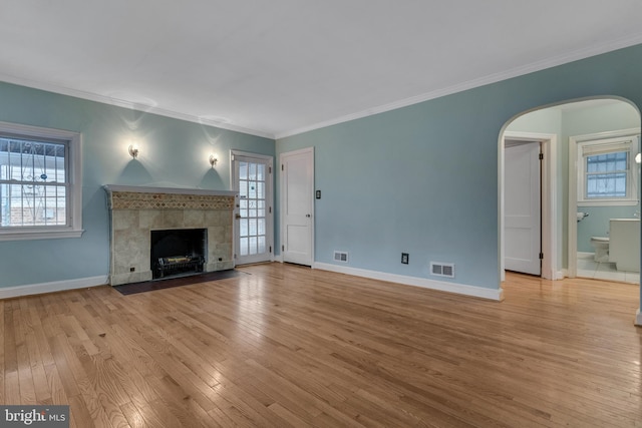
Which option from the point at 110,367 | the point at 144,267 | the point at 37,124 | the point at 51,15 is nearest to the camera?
the point at 110,367

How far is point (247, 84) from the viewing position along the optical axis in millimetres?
3758

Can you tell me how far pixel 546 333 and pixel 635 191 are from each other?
196 inches

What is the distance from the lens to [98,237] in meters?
4.21

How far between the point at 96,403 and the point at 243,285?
2.69m

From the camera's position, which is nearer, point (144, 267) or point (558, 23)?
point (558, 23)

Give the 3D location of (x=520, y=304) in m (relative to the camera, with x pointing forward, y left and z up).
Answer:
(3.40, -2.24, -1.02)

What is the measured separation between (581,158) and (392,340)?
614 cm

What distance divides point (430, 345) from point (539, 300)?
2.07m

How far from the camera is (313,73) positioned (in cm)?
347

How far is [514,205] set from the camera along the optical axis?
5.01 m

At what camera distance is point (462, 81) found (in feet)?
12.1

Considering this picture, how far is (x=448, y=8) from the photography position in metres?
2.33

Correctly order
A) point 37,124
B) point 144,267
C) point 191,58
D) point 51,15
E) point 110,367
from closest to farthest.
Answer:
point 110,367 → point 51,15 → point 191,58 → point 37,124 → point 144,267

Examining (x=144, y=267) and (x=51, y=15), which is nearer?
(x=51, y=15)

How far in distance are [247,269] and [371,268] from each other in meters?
2.27

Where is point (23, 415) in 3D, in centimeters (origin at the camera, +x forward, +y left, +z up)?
(156, 153, -104)

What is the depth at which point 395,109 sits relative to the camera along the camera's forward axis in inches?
174

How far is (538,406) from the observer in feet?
5.28

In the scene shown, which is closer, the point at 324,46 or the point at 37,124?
the point at 324,46

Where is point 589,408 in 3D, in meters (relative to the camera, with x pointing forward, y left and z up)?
(1.59, -1.41, -1.02)

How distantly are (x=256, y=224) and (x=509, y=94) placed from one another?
4.59m

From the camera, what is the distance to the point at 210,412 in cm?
157
